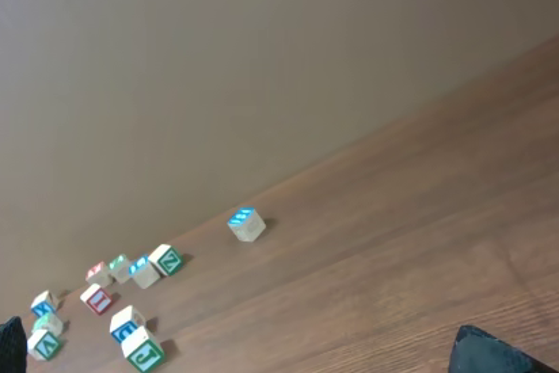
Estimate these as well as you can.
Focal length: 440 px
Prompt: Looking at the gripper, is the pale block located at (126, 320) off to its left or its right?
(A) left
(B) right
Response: A

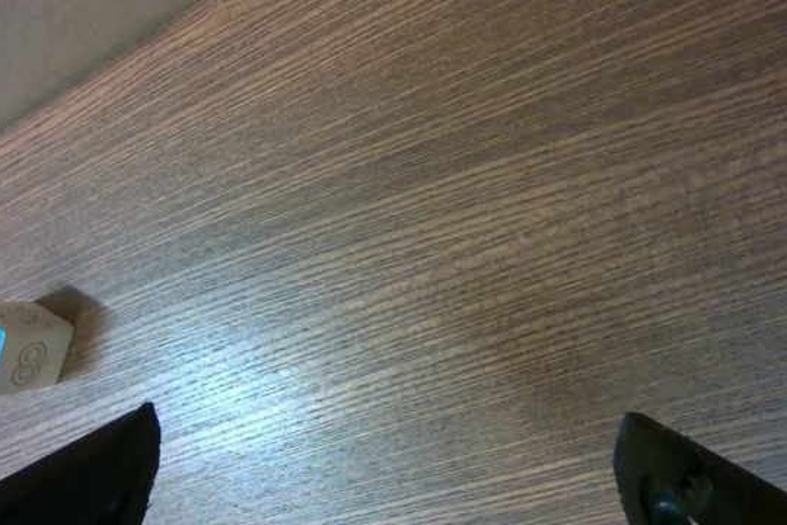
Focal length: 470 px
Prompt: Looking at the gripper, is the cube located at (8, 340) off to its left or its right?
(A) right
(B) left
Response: B

